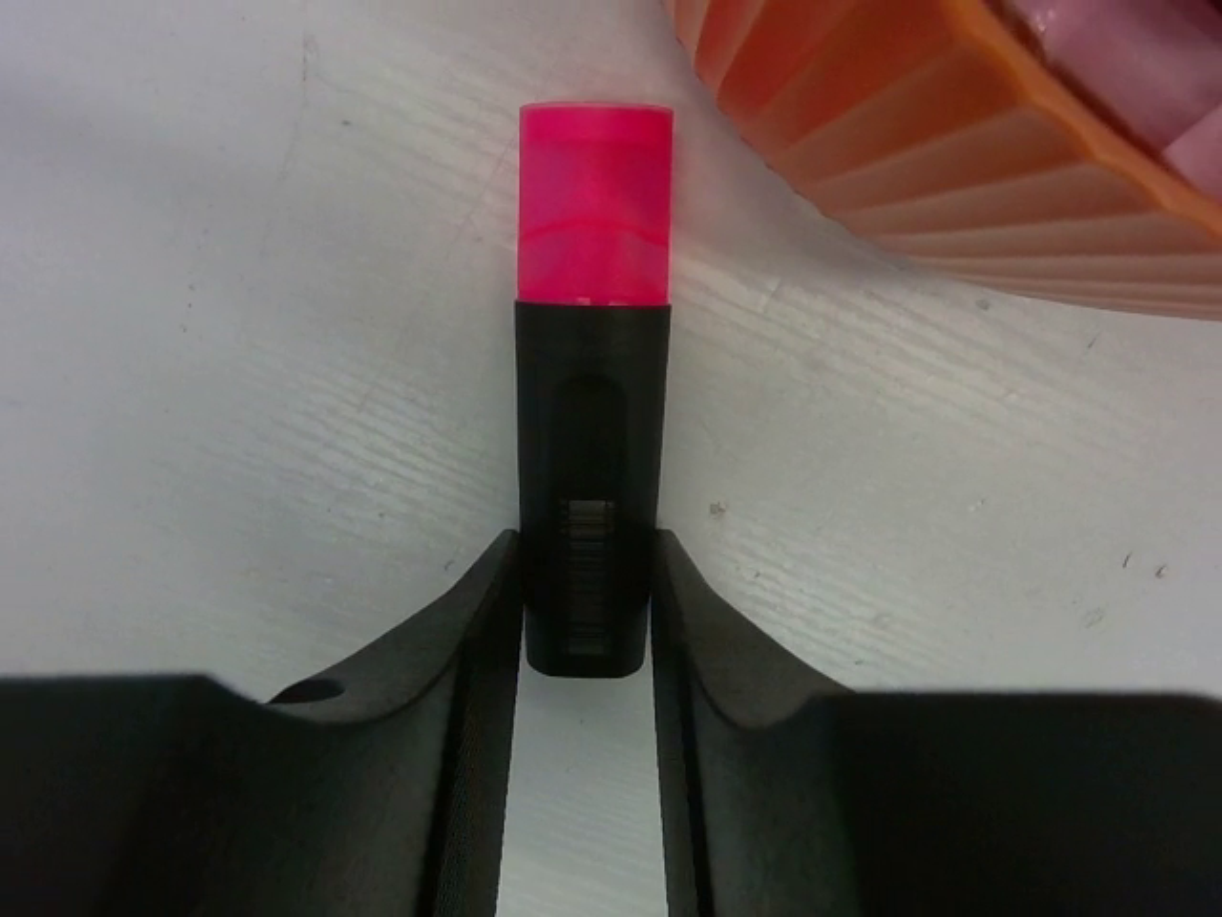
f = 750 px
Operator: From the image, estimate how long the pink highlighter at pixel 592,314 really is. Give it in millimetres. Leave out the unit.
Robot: 102
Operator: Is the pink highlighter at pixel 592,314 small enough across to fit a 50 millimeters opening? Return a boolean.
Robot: true
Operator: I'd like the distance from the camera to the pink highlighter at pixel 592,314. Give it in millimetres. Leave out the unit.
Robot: 125
